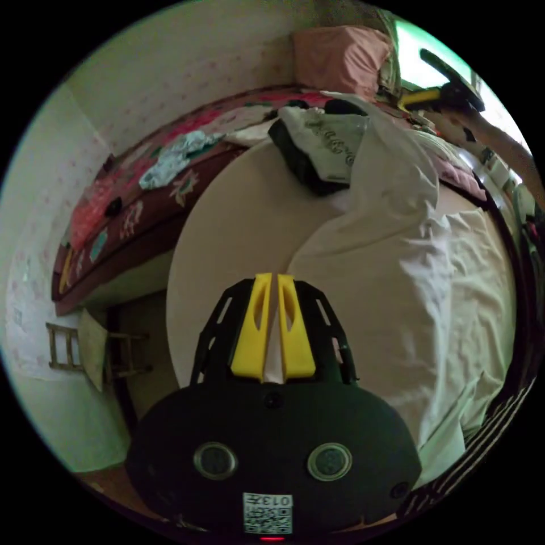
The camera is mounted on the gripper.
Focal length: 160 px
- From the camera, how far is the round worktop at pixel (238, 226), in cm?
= 27.3
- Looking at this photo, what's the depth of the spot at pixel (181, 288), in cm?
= 24.8
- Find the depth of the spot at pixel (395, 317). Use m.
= 0.197
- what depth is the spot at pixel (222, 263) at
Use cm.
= 25.3
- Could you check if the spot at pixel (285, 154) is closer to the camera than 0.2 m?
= no
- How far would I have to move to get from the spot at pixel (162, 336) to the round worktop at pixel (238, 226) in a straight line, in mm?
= 1249
